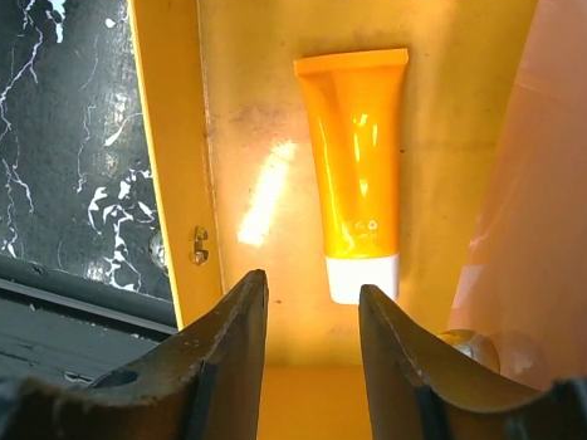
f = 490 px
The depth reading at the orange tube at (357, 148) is 8 in.
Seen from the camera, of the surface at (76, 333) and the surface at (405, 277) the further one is the surface at (76, 333).
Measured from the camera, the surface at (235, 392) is 4 in away.
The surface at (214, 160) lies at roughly 9 in from the camera.
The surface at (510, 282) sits 5 in from the camera.
